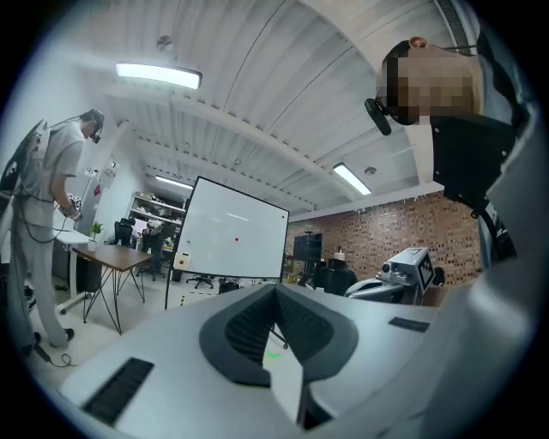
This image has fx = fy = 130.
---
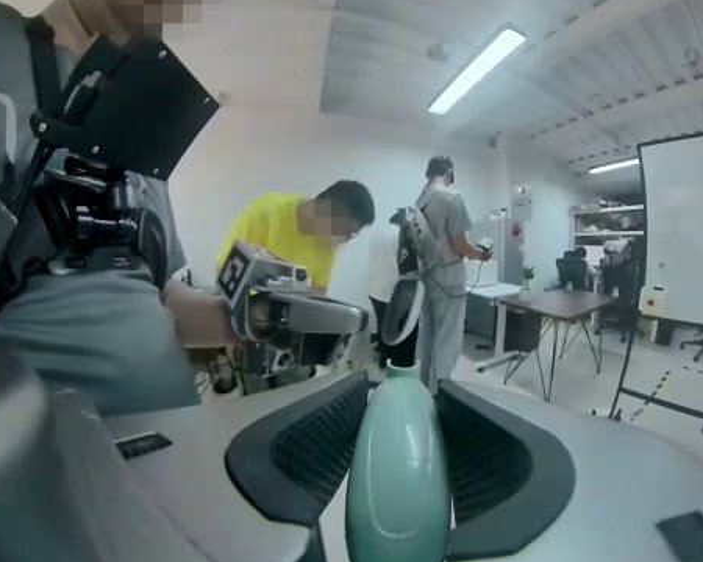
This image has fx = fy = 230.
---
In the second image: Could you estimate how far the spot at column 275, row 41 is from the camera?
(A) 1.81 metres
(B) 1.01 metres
A

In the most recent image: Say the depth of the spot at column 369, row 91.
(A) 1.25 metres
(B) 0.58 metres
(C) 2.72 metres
C

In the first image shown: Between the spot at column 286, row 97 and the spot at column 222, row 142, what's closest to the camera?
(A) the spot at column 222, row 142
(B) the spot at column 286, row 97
B

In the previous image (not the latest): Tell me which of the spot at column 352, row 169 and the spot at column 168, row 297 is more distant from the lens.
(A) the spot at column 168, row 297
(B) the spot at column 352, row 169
B

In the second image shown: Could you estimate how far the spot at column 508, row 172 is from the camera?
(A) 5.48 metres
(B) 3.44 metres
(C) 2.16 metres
B

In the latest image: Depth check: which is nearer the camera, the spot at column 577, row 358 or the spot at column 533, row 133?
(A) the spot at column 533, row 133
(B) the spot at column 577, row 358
B

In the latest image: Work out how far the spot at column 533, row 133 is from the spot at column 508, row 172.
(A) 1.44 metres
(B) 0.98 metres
B

